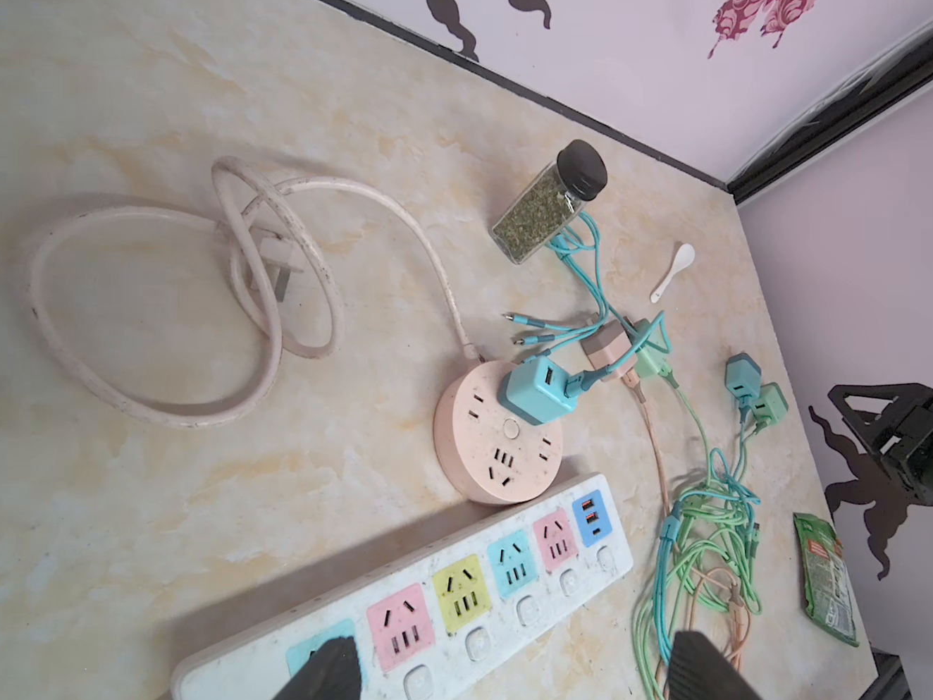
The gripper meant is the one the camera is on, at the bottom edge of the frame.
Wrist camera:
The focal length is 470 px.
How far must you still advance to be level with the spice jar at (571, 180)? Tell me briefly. 33.1cm in the pointing direction.
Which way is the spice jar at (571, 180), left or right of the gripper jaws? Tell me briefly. Right, I think.
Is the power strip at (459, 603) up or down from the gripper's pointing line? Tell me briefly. Move the gripper down.
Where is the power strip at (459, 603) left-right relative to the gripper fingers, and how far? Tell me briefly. Looks like 3.0cm to the left.
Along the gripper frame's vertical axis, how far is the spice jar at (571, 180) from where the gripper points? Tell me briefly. Shift 6.2cm up to line up.
